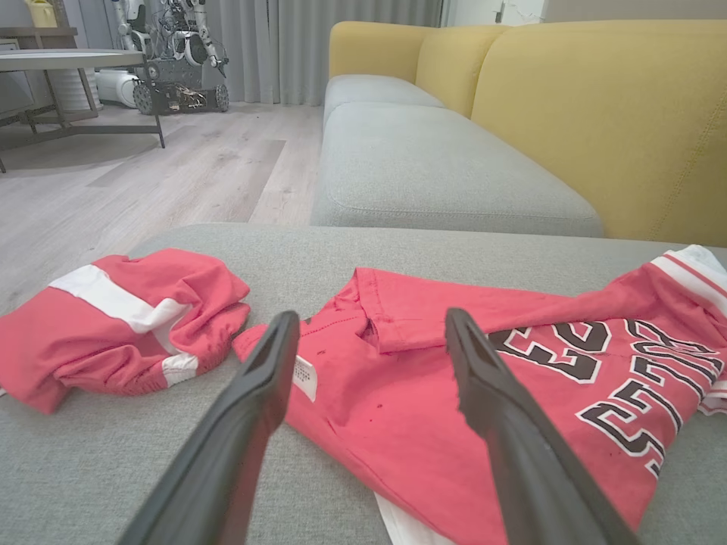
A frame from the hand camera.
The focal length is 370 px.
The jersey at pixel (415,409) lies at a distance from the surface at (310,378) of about sixty-nine millimetres.
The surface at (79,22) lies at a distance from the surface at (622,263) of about four thousand two hundred fifty-four millimetres.
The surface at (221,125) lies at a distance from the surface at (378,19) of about one thousand seven hundred seventy-six millimetres.
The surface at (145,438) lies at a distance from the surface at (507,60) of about one thousand four hundred seventy-one millimetres.
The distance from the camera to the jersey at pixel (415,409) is two hundred thirty-one millimetres.
